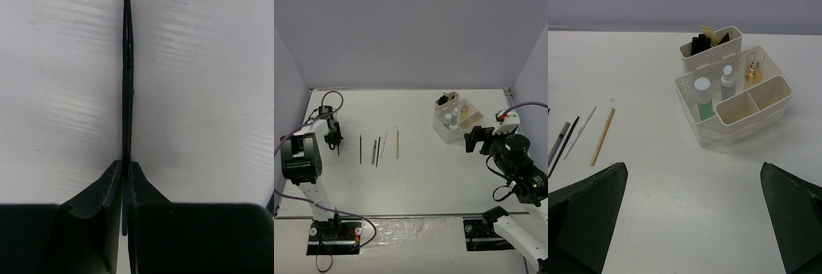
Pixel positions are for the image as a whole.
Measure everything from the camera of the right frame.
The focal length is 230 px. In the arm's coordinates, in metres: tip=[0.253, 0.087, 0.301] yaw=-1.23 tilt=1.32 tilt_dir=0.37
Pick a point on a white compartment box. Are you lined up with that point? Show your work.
White compartment box: pixel (740, 131)
Where the gripper would land, going straight down: (714, 219)
Offset right in the picture ≈ 0.056 m
Offset up in the picture ≈ 0.139 m
Picture right, in the arm's axes = (cos(yaw), sin(yaw)) = (cos(-1.23), sin(-1.23)) = (0.334, -0.942)
Picture up, in the arm's axes = (-sin(yaw), cos(yaw)) = (0.942, 0.334)
Move = offset right × picture right + offset up × picture up = 0.056 × (0.334, -0.942) + 0.139 × (0.942, 0.334) = (0.150, -0.006) m
Target = tip + move = (0.253, 0.087) + (0.150, -0.006) = (0.403, 0.081) m
Length of the move = √(0.150² + (-0.006)²) = 0.150 m
Lined up (within 0.02 m)? 0.150 ≥ 0.02, so no
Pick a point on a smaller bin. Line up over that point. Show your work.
Smaller bin: pixel (731, 44)
Where the gripper would land, going straight down: (714, 219)
Offset right in the picture ≈ 0.054 m
Offset up in the picture ≈ 0.311 m
Picture right, in the arm's axes = (cos(yaw), sin(yaw)) = (cos(-1.23), sin(-1.23)) = (0.334, -0.942)
Picture up, in the arm's axes = (-sin(yaw), cos(yaw)) = (0.942, 0.334)
Move = offset right × picture right + offset up × picture up = 0.054 × (0.334, -0.942) + 0.311 × (0.942, 0.334) = (0.311, 0.053) m
Target = tip + move = (0.253, 0.087) + (0.311, 0.053) = (0.564, 0.140) m
Length of the move = √(0.311² + 0.053²) = 0.315 m
Lined up before the move (within 0.02 m)? 0.315 ≥ 0.02, so no
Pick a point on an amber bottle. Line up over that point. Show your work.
Amber bottle: pixel (753, 68)
Where the gripper would land, going straight down: (714, 219)
Offset right in the picture ≈ 0.094 m
Offset up in the picture ≈ 0.269 m
Picture right, in the arm's axes = (cos(yaw), sin(yaw)) = (cos(-1.23), sin(-1.23)) = (0.334, -0.942)
Picture up, in the arm's axes = (-sin(yaw), cos(yaw)) = (0.942, 0.334)
Move = offset right × picture right + offset up × picture up = 0.094 × (0.334, -0.942) + 0.269 × (0.942, 0.334) = (0.285, 0.001) m
Target = tip + move = (0.253, 0.087) + (0.285, 0.001) = (0.538, 0.088) m
Length of the move = √(0.285² + 0.001²) = 0.285 m
Lined up before the move (within 0.02 m)? 0.285 ≥ 0.02, so no
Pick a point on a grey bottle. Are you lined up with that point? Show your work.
Grey bottle: pixel (728, 83)
Where the gripper would land, going straight down: (714, 219)
Offset right in the picture ≈ 0.043 m
Offset up in the picture ≈ 0.249 m
Picture right, in the arm's axes = (cos(yaw), sin(yaw)) = (cos(-1.23), sin(-1.23)) = (0.334, -0.942)
Picture up, in the arm's axes = (-sin(yaw), cos(yaw)) = (0.942, 0.334)
Move = offset right × picture right + offset up × picture up = 0.043 × (0.334, -0.942) + 0.249 × (0.942, 0.334) = (0.249, 0.043) m
Target = tip + move = (0.253, 0.087) + (0.249, 0.043) = (0.502, 0.130) m
Length of the move = √(0.249² + 0.043²) = 0.253 m
Lined up (within 0.02 m)? 0.253 ≥ 0.02, so no
